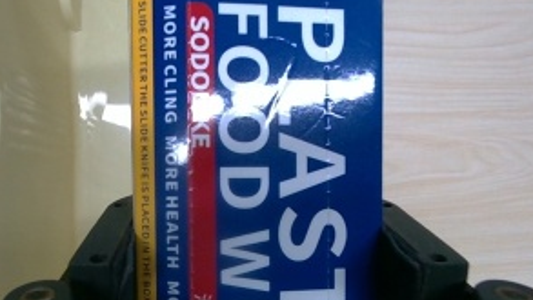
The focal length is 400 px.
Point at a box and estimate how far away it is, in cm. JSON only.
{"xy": [255, 50], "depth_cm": 8.3}
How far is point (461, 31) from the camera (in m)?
0.378
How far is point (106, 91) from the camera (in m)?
0.345
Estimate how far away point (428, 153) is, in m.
0.382
